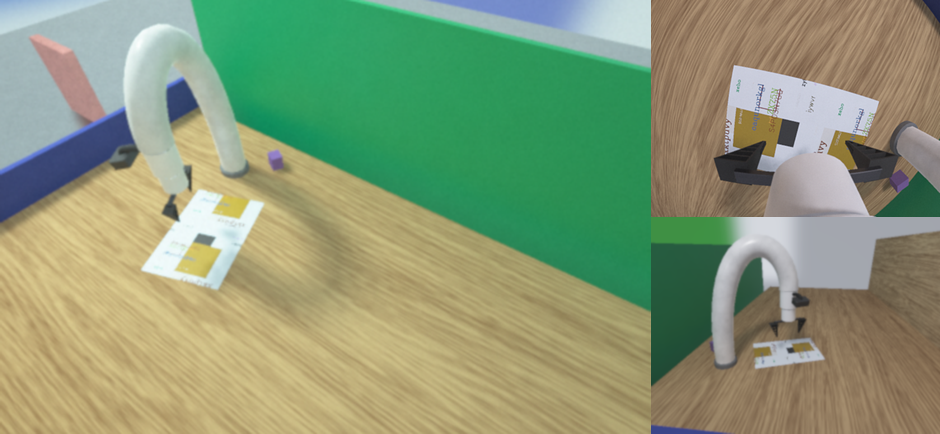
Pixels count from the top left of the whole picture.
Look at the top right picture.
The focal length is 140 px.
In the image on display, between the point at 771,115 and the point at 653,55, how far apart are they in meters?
0.38

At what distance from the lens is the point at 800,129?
0.877 ft

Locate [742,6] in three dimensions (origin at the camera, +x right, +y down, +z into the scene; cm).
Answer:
(-10.5, -19.9, 21.2)

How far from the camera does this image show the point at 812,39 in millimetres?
230

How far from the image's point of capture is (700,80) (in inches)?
9.60

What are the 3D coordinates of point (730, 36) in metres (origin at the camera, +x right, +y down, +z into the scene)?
(-0.124, -0.139, 0.226)

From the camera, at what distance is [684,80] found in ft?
0.80

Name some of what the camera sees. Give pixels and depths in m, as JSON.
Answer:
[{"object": "block", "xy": [899, 181], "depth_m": 0.269}]

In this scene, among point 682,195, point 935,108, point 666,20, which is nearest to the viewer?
point 666,20

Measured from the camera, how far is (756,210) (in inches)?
12.80

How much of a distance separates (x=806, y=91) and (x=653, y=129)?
18.49 inches

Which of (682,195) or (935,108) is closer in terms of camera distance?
(935,108)

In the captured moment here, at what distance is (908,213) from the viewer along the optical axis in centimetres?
28.5

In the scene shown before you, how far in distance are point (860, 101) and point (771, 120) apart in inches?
6.93

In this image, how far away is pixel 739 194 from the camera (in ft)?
1.02

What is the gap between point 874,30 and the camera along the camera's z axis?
0.731 ft

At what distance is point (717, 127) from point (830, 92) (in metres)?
0.24

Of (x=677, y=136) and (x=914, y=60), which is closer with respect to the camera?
(x=914, y=60)
